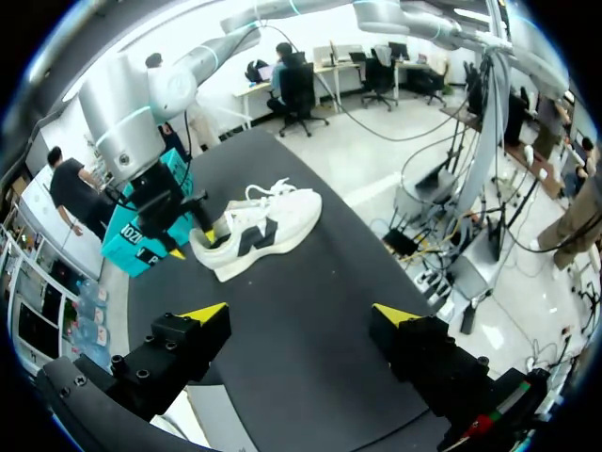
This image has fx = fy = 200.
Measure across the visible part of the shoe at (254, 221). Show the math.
Physical size ≈ 13.0 cm
Endpoints: (239, 202), (278, 253)
Apparent size = sqrt((278 - 239)^2 + (253 - 202)^2) = 64 px
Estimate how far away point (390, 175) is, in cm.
161.1
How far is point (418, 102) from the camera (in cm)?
269.5
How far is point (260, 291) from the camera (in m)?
0.368
